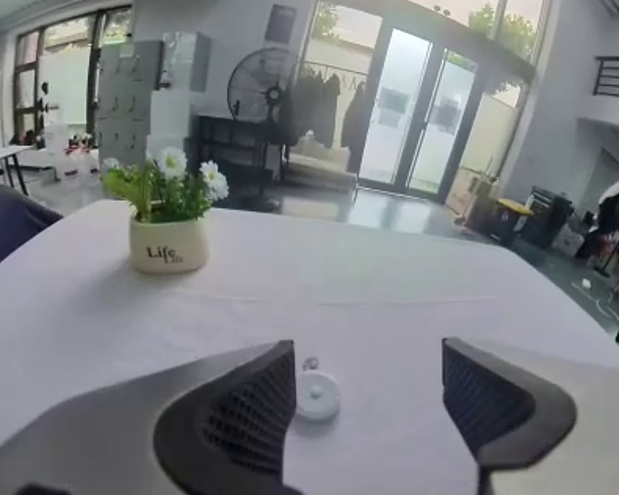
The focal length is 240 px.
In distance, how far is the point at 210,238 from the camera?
1.490 ft

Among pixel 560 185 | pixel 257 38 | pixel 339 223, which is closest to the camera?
pixel 339 223

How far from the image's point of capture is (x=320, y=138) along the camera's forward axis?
2.794 meters

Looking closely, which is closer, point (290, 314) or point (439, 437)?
point (439, 437)

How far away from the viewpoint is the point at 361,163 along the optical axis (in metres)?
3.478

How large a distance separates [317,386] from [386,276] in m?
0.242

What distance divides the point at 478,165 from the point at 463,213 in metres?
1.289

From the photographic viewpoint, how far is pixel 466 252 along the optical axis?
521 mm

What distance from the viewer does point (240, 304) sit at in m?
0.329

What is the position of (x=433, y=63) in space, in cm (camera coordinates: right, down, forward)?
(171.9, -280.5, 260.0)

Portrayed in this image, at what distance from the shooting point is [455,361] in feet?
0.211

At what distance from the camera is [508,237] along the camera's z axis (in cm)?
252.2

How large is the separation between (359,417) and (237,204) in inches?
96.28

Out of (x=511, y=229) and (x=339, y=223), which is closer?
(x=339, y=223)

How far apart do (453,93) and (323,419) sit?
4274 mm

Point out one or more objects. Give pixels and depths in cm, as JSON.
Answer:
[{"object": "tape measure", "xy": [317, 397], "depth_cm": 22.8}]

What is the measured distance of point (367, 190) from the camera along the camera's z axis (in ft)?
11.923

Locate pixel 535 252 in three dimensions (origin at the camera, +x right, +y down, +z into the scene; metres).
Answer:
(3.329, 0.152, 2.513)
